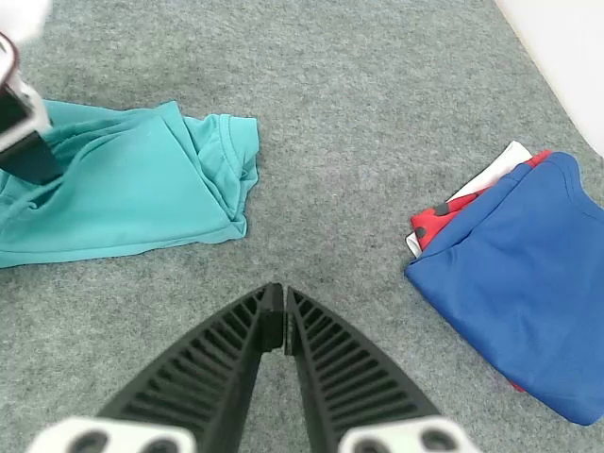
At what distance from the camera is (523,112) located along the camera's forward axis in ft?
1.505

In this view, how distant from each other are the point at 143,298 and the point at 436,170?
266 millimetres

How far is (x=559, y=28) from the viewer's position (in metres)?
0.497

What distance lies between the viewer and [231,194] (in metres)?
0.302

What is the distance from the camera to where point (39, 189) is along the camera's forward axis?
0.260 meters

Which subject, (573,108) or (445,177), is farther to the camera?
(573,108)

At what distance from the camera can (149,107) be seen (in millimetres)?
336

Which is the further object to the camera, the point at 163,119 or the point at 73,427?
the point at 163,119

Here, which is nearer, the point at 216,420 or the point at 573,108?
the point at 216,420

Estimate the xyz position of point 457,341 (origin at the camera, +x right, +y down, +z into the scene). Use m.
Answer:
(0.107, 0.084, 0.314)

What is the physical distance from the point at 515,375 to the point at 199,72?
33.5 cm

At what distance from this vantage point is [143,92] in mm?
340

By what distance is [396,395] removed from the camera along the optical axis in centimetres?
8.8

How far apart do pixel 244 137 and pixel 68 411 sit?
0.661 feet

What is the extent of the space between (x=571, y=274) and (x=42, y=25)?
1.498 feet

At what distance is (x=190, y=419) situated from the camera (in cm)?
8.0

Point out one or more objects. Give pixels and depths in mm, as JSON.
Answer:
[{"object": "teal shirt", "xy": [122, 183], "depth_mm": 277}, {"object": "folded blue shirt", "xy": [515, 293], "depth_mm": 298}]

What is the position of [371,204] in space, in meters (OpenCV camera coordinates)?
(0.049, -0.019, 0.349)
